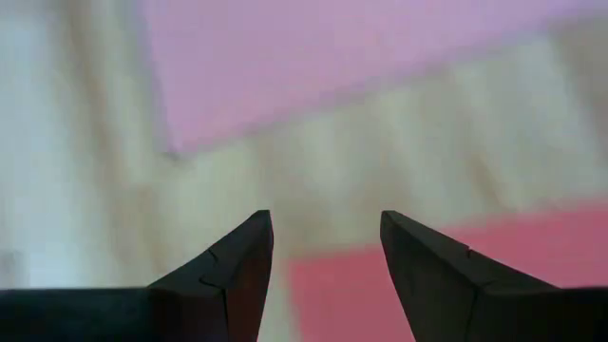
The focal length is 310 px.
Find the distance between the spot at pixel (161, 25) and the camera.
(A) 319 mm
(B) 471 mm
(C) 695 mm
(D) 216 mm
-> (D) 216 mm
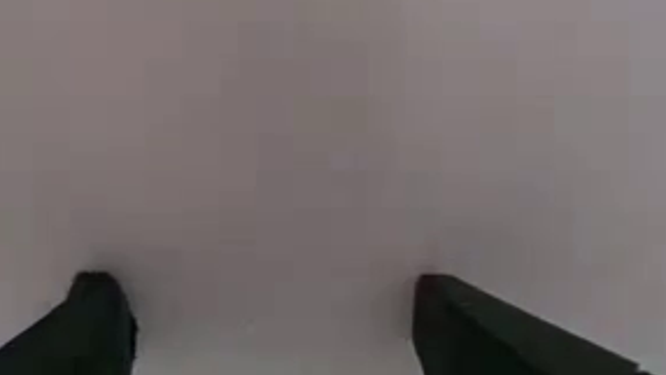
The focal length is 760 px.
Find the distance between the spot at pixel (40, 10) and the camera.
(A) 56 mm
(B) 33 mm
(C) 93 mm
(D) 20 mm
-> (C) 93 mm
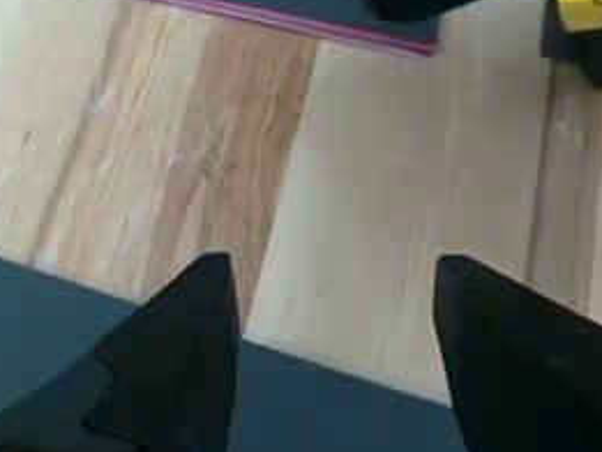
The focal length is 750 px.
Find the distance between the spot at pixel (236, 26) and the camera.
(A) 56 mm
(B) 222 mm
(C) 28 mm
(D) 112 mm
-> (B) 222 mm
